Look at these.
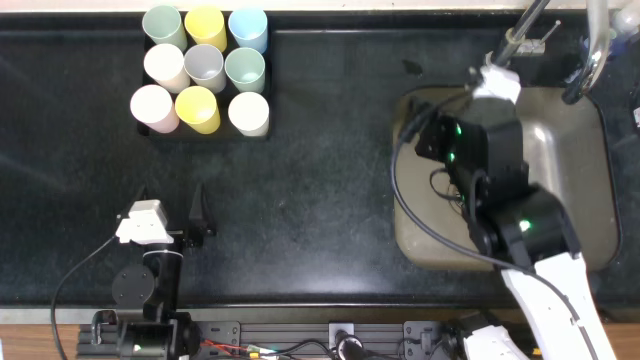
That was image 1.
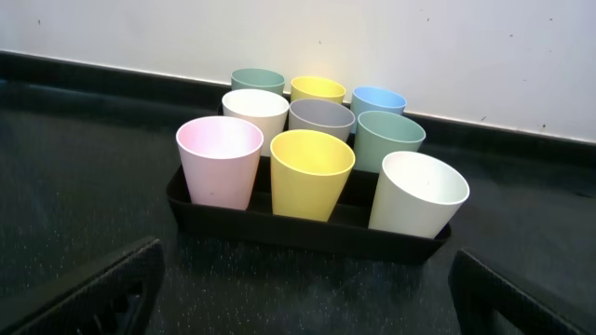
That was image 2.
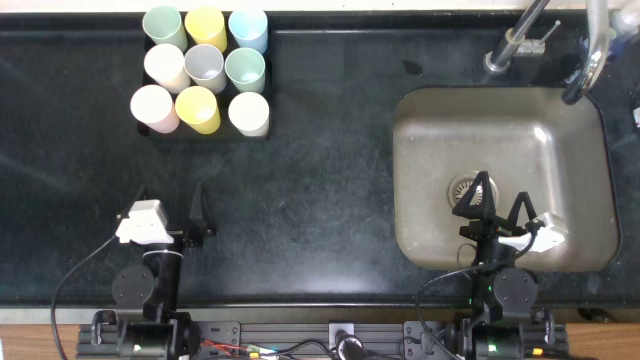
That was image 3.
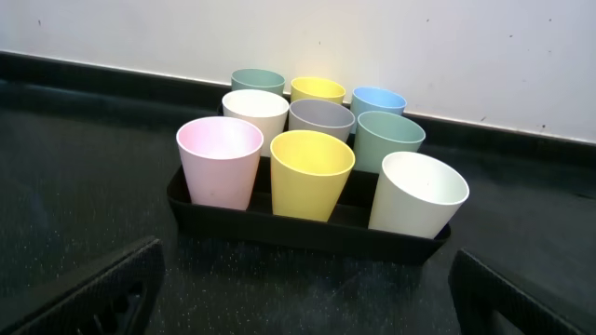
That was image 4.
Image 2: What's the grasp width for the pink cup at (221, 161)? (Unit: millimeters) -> Around 66 mm.
